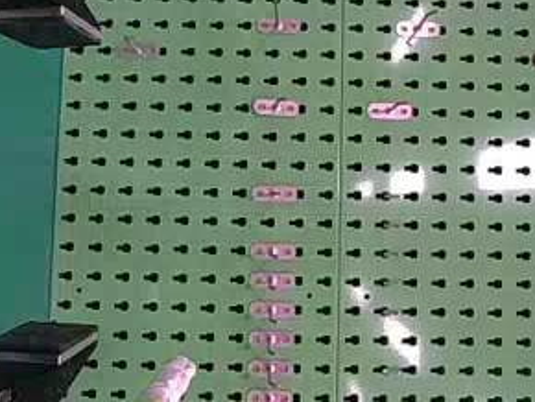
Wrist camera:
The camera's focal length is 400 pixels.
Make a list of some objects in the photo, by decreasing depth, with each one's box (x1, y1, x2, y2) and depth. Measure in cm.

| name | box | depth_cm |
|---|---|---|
| pink pegboard hook | [367, 101, 415, 122] | 70.3 |
| pink pegboard hook | [253, 98, 301, 118] | 70.2 |
| pink pegboard hook | [251, 186, 303, 203] | 69.7 |
| pink pegboard hook | [251, 242, 299, 262] | 69.0 |
| pink pegboard hook | [251, 271, 297, 291] | 68.8 |
| pink pegboard hook | [251, 301, 299, 323] | 68.5 |
| pink pegboard hook | [249, 330, 295, 354] | 68.3 |
| pink pegboard hook | [247, 358, 293, 385] | 68.1 |

